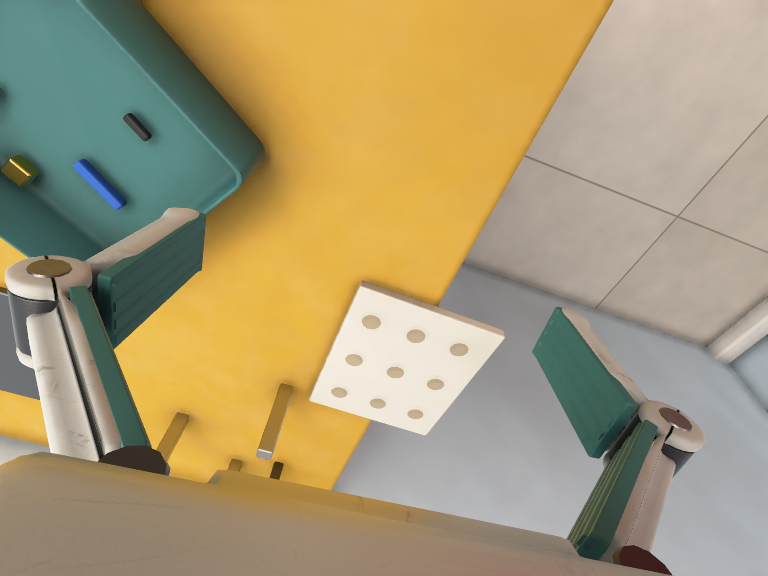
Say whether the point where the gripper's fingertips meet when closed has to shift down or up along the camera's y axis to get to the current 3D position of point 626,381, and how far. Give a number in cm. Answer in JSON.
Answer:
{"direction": "down", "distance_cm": 3.0}

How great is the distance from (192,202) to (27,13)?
13.1 centimetres

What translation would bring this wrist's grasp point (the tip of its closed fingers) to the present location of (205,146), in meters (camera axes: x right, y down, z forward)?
(-0.117, -0.093, 0.103)

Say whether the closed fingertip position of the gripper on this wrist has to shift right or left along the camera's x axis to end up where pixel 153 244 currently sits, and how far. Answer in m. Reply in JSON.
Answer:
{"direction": "left", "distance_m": 0.070}

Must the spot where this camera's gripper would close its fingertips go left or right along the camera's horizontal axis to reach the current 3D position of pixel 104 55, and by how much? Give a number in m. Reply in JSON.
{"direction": "left", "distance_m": 0.164}

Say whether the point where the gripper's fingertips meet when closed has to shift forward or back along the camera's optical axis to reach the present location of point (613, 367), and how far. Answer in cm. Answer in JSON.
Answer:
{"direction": "back", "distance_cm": 3.4}

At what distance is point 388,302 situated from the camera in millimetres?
334

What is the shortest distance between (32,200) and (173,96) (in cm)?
17.3

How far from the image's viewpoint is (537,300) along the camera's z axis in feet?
4.077

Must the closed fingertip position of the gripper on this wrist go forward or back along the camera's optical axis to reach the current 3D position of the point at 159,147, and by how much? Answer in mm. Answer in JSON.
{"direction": "forward", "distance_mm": 105}

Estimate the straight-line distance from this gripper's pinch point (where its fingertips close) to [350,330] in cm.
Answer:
18.9

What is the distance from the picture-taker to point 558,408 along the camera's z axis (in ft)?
3.009

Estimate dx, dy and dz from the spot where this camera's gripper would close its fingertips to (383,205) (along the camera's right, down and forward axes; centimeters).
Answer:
(0.1, -5.8, 12.1)

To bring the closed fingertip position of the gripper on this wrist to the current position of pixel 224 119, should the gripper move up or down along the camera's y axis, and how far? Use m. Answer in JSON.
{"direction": "up", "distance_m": 0.098}

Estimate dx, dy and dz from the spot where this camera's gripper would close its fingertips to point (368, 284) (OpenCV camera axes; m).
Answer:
(-0.011, -0.002, 0.159)

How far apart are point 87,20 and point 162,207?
0.116 metres

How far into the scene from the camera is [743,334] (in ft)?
4.201

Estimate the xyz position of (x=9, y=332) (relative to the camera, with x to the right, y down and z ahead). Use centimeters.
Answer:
(-35.5, 4.2, 39.4)

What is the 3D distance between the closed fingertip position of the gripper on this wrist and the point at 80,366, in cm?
10.9

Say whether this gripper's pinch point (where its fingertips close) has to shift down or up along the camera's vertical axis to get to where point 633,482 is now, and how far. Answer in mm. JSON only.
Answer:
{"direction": "down", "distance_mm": 45}
